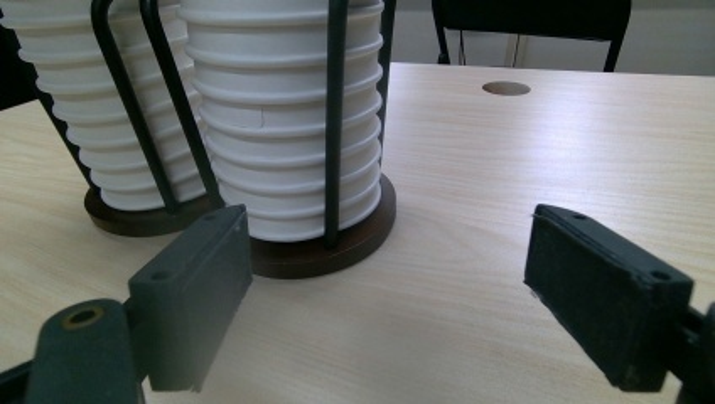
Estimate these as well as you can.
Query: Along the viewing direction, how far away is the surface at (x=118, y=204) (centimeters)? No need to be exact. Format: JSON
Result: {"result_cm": 21}
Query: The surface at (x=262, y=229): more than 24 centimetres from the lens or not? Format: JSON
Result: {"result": false}
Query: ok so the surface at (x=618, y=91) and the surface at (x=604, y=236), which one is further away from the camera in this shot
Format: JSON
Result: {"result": "surface at (x=618, y=91)"}
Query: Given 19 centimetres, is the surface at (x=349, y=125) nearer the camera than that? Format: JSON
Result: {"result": true}
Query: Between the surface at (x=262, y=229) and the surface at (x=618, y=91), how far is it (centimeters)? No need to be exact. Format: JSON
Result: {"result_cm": 39}
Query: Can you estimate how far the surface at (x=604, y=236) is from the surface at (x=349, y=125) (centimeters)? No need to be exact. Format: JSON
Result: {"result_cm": 10}
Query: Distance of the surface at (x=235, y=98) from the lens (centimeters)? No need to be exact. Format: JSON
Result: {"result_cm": 14}
